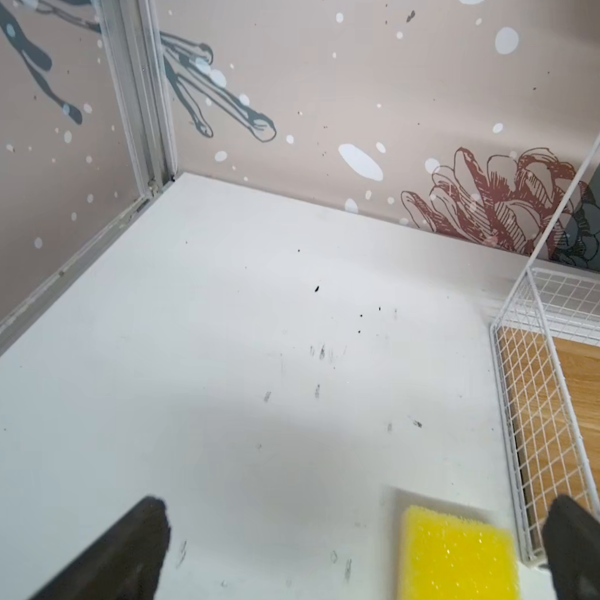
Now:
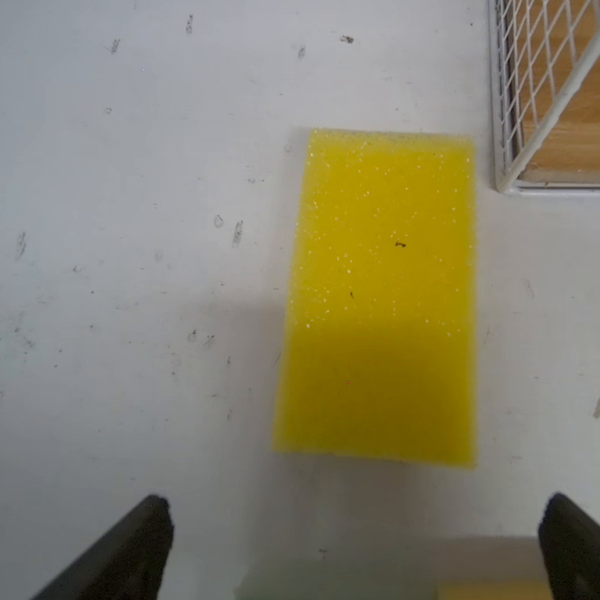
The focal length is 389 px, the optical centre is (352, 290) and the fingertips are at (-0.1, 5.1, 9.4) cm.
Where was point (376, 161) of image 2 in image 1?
[453, 538]
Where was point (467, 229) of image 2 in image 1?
out of view
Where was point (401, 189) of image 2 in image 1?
[471, 564]
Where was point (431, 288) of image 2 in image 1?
out of view
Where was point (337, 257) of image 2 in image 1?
out of view
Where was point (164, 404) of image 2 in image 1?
out of view
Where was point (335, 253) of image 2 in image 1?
out of view
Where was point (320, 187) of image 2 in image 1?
[420, 554]
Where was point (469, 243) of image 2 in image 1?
out of view
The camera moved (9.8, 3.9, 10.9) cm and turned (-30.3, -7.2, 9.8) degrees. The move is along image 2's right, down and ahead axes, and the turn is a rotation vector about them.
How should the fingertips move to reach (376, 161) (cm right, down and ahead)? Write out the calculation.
Match in image 1: (453, 538)
Lens distortion: small
Without the rotation = (453, 538) rotated by (30.3, 7.2, -9.8) degrees = (508, 289)
Parallax in x = 508 - 376 = 132 px
Pixels from centre = 508 - 352 = 156 px
Depth = (focal length · move right - pixels from centre · move ahead) / parallax = (389 · 9.8 - 156 · 10.9) / 132 = (3812.2 - 1700.4) / 132 = 2111.8 / 132 = 16.0 cm
Right of the camera ≈ 1.0 cm
Down from the camera ≈ -5.0 cm
Offset = (right, down, depth) - fingertips = (1.0, -5.0, 16.0) - (-0.1, 5.1, 9.4) = (1.1, -10.1, 6.6) cm
Between the fingers? no
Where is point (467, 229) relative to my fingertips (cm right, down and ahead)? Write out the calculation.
Match in image 1: out of view, so can't triangulate
Depth by eye ≈ 14.7 cm
Right of the camera = (x - centre x) · depth / focal length = (467 - 352) · 14.7 / 389 = 4.3 cm
Down from the camera = (y - centre y) · depth / focal length = (229 - 290) · 14.7 / 389 = -2.3 cm
Offset = (right, down, depth) - fingertips = (4.3, -2.3, 14.7) - (-0.1, 5.1, 9.4) = (4.4, -7.4, 5.3) cm
Between the fingers? no
